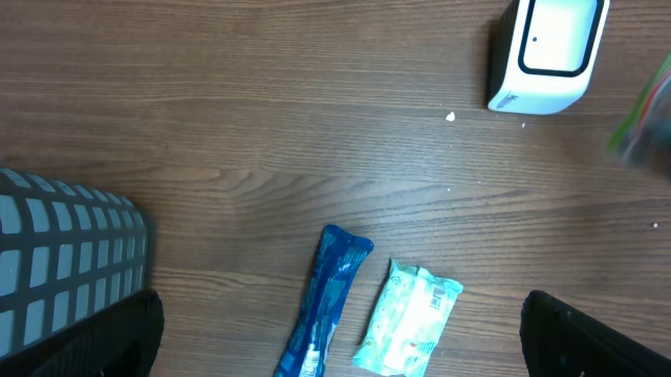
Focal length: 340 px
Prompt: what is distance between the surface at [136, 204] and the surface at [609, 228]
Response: 57.5 centimeters

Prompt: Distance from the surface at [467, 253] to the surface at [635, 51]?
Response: 32.8 centimeters

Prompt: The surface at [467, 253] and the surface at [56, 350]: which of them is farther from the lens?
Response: the surface at [467, 253]

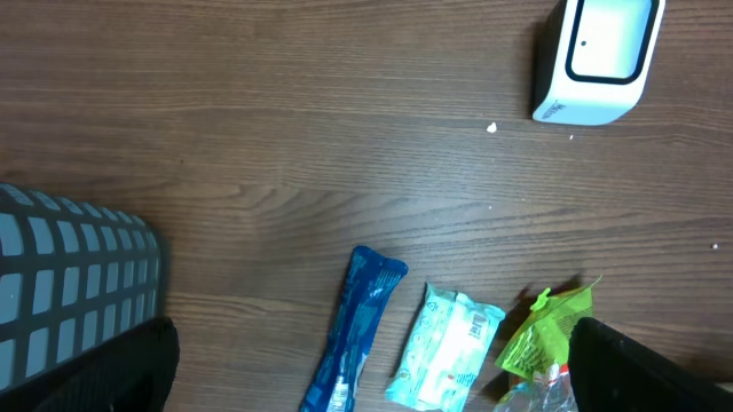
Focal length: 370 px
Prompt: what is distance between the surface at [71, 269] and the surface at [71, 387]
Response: 23.3 centimeters

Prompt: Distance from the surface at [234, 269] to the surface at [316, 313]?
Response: 10.3 centimeters

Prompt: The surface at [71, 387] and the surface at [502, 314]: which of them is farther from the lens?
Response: the surface at [502, 314]

